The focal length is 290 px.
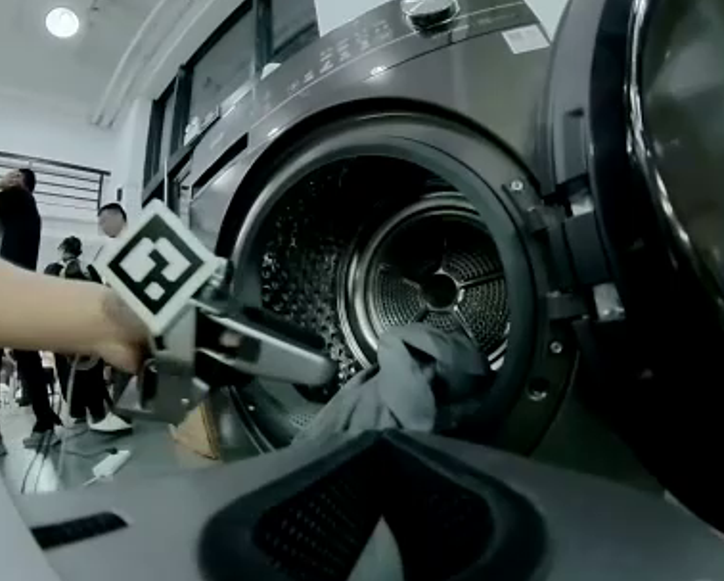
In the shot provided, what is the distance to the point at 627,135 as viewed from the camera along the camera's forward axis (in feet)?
0.36

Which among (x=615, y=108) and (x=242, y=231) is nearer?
(x=615, y=108)

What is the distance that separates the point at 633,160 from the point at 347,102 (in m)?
0.28

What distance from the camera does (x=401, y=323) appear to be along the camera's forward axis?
784 millimetres

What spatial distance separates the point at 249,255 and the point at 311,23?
3151mm

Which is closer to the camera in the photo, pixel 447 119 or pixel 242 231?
pixel 447 119

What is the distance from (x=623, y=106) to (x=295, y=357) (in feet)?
0.88

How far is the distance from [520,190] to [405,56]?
0.20m

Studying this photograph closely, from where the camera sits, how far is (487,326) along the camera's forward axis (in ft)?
2.20

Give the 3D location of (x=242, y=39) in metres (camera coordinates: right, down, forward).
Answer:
(-1.505, -3.054, 2.750)

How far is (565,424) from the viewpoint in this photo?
196 millimetres

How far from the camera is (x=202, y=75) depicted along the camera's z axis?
320.9 cm

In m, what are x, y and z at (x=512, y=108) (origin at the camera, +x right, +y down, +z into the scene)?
(0.133, -0.164, 0.214)

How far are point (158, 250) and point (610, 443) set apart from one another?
377mm

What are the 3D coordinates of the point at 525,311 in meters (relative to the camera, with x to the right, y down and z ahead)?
(0.139, 0.018, 0.224)

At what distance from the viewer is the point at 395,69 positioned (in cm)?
26.6

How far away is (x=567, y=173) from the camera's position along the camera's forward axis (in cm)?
15.2

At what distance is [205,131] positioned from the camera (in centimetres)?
263.3

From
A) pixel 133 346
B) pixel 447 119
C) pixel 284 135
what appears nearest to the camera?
pixel 133 346

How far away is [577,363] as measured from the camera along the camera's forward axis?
19.5 centimetres

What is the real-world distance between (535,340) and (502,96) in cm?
22.2

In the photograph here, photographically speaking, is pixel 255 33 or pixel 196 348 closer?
pixel 196 348

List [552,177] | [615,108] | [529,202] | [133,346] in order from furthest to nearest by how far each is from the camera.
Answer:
1. [529,202]
2. [133,346]
3. [552,177]
4. [615,108]
